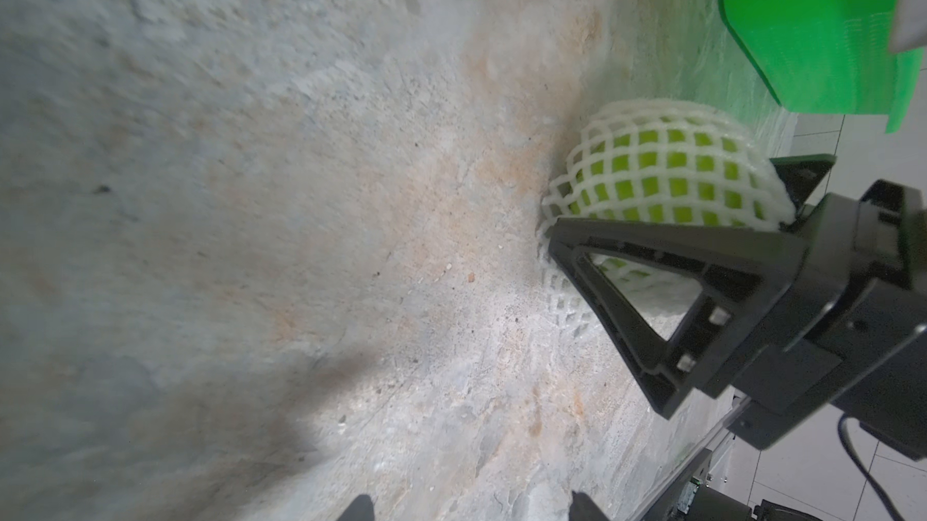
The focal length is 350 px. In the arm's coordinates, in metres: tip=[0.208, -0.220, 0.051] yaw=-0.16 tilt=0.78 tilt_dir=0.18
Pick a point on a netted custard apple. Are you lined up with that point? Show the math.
Netted custard apple: pixel (663, 170)
Going straight down, the gripper lands at: (400, 441)
Error right in the picture ~ 0.092 m
Error up in the picture ~ 0.088 m
Picture right, in the arm's axes = (cos(yaw), sin(yaw)) = (cos(-0.16), sin(-0.16)) = (0.987, -0.159)
Picture up, in the arm's axes = (-sin(yaw), cos(yaw)) = (0.159, 0.987)
Move = error right * picture right + error up * picture up = 0.092 * (0.987, -0.159) + 0.088 * (0.159, 0.987) = (0.105, 0.072) m
Goal = tip + move = (0.208, -0.220) + (0.105, 0.072) = (0.313, -0.148) m
Length of the move = sqrt(0.105**2 + 0.072**2) = 0.127 m
Lined up (within 0.02 m)? 0.127 >= 0.02, so no
